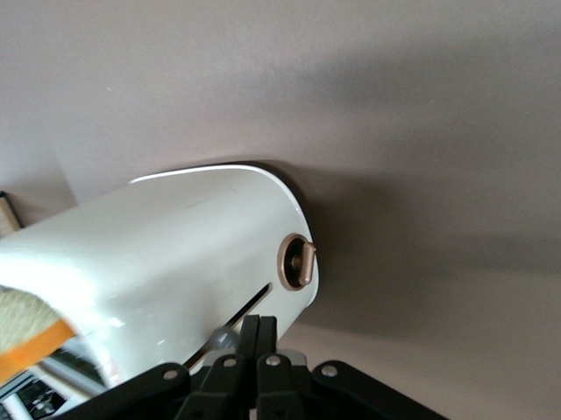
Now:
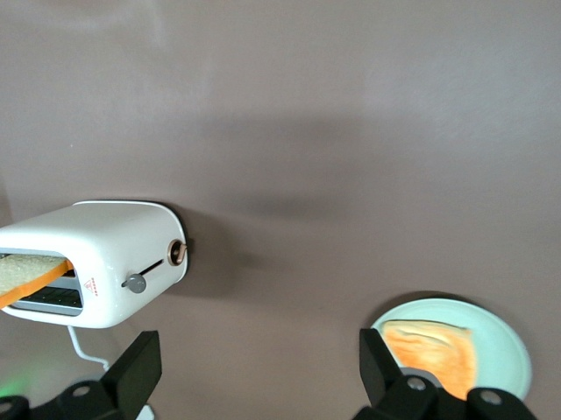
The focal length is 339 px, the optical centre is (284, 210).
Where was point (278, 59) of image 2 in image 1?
out of view
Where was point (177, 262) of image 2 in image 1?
[300, 284]
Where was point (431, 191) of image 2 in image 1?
out of view
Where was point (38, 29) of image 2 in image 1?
out of view
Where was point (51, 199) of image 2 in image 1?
[108, 182]
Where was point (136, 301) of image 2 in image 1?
hidden
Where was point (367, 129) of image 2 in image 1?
out of view
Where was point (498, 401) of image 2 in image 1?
on the gripper
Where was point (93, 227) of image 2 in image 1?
[109, 231]
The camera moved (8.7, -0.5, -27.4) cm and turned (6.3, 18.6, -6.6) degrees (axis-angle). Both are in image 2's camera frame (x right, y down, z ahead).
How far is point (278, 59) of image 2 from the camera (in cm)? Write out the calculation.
Match in image 1: out of view, so can't triangulate
Depth: about 42.3 cm
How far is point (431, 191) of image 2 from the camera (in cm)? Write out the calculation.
Match in image 1: out of view, so can't triangulate
Depth: about 41.1 cm
